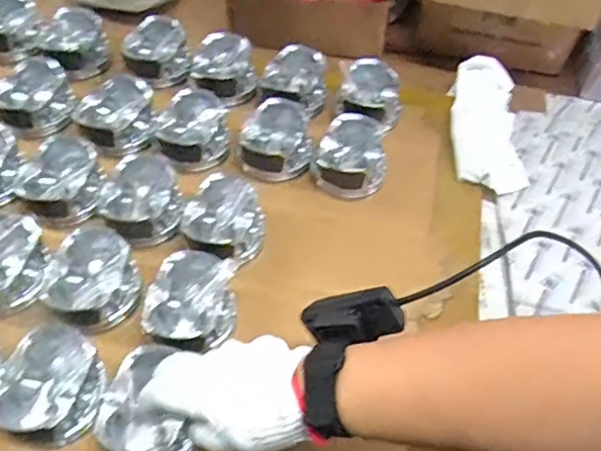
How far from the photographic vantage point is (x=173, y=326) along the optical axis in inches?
20.34

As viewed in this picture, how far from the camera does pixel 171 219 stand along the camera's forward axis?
57.0 centimetres

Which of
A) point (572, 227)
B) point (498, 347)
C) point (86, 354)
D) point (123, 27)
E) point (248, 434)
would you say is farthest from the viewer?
point (123, 27)

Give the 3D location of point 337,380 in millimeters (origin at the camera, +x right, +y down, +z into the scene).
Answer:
(23, 96, 367)

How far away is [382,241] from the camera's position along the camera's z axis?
622 mm

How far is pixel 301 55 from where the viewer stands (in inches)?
27.18

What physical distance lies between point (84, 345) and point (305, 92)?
1.203ft

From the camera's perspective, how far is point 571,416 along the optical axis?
0.295 metres

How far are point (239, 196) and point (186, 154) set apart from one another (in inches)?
4.07

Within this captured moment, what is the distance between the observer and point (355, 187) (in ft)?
2.004

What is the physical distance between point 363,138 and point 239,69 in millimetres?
171

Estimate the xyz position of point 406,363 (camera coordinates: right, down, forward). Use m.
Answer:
(0.063, 0.081, 0.349)

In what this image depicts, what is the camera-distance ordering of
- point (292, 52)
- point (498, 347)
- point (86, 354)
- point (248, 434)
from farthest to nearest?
1. point (292, 52)
2. point (86, 354)
3. point (248, 434)
4. point (498, 347)

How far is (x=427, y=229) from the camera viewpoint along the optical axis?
624 mm

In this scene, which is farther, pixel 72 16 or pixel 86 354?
pixel 72 16

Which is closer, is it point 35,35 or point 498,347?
point 498,347

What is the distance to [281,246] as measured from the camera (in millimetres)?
600

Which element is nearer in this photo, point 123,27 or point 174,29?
point 174,29

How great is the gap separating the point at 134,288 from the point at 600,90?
2.019ft

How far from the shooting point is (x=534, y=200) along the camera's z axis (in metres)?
0.637

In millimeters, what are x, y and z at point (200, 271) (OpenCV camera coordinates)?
(-86, 40, 517)

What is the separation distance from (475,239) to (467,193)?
5.3 centimetres

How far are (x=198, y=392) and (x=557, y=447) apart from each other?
0.754ft
